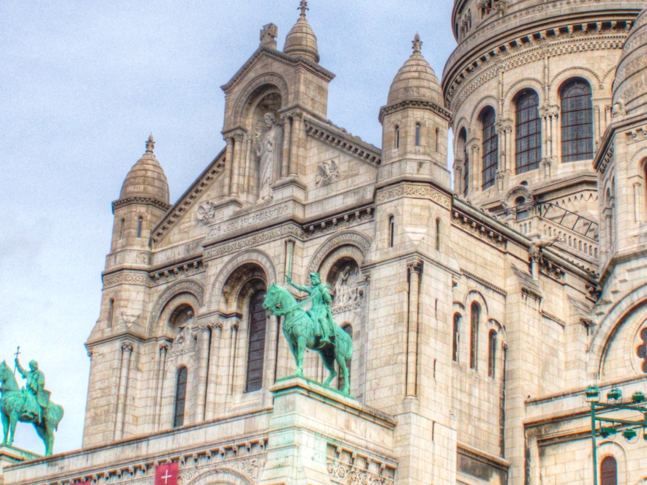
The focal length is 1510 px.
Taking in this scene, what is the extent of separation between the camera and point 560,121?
6226 cm

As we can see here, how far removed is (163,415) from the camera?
48.5 metres

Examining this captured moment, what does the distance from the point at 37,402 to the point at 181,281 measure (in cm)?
671

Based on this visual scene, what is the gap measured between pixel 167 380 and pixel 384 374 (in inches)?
380

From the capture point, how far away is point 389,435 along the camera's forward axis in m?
40.8

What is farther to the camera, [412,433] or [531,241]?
[531,241]

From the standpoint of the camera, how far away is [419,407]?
41082mm

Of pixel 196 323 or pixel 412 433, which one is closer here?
pixel 412 433

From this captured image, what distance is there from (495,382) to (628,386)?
160 inches

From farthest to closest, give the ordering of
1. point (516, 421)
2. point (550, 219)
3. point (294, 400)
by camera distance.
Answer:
point (550, 219), point (516, 421), point (294, 400)

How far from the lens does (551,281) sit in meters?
48.8

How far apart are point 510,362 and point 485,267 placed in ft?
9.94

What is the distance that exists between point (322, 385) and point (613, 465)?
949cm

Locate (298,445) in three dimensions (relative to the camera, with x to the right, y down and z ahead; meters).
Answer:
(-0.58, 4.94, 37.43)

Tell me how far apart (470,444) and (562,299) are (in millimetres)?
7580

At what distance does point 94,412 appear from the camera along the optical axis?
49220mm

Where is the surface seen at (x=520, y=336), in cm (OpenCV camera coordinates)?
(607, 290, 4630)

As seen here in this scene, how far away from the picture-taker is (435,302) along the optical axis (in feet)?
141

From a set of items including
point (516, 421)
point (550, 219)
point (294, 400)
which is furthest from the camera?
point (550, 219)

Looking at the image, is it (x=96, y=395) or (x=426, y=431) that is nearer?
(x=426, y=431)

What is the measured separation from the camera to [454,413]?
43.4m

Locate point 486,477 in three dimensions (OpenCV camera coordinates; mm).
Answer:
(4716, 6811, 43885)

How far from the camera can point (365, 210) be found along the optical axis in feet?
147
